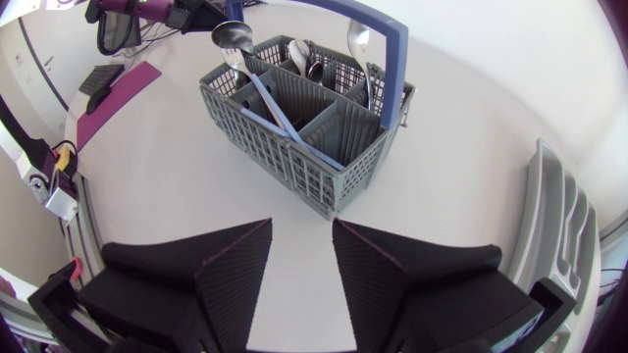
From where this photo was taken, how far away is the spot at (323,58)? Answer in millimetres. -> 272 millimetres
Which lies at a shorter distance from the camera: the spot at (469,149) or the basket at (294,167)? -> the basket at (294,167)
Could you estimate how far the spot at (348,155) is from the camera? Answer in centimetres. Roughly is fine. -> 25 centimetres
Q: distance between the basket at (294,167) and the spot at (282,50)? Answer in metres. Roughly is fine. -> 0.20 metres
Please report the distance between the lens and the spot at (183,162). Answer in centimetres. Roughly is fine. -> 33 centimetres
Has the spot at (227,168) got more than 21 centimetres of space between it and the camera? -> yes
